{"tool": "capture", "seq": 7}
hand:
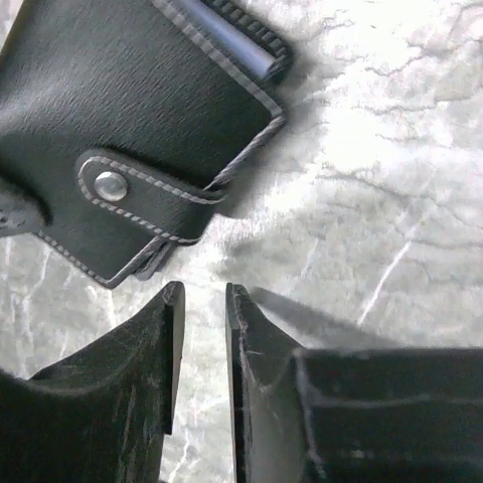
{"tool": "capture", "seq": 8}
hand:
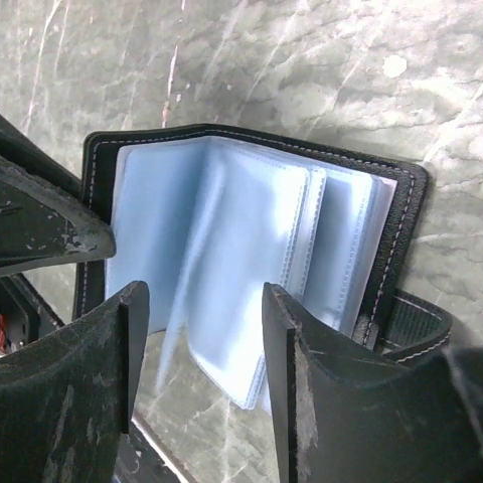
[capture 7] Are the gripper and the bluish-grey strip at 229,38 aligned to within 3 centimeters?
no
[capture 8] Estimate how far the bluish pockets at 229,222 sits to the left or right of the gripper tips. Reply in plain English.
To be in line with the bluish pockets at 229,222, the fingertips should slide 0.9 centimeters to the right.
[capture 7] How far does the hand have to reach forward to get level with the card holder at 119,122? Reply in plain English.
Moving straight along its axis, the tool tip reaches the level of the card holder at 119,122 after 2.4 centimeters.
